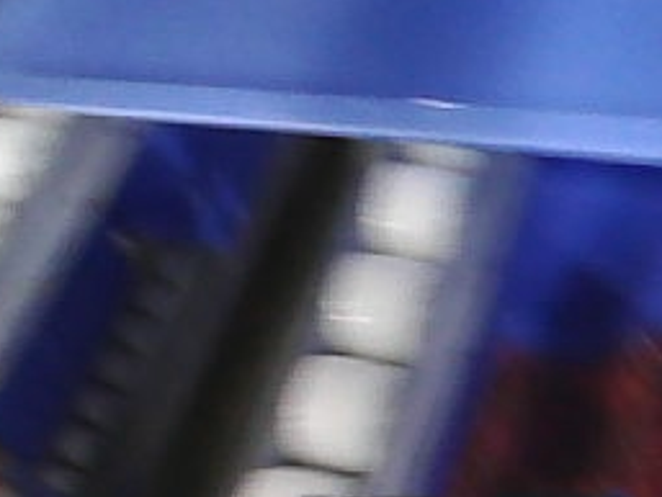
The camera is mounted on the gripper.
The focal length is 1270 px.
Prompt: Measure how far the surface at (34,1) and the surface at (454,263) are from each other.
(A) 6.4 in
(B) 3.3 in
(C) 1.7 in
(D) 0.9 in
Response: (A) 6.4 in

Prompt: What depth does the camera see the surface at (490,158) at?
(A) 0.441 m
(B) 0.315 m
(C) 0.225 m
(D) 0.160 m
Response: (A) 0.441 m

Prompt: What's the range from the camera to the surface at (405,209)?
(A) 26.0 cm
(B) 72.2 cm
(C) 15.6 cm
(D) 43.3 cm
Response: (D) 43.3 cm

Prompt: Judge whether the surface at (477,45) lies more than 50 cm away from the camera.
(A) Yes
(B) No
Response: (B) No

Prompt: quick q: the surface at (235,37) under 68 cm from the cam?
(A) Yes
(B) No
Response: (A) Yes

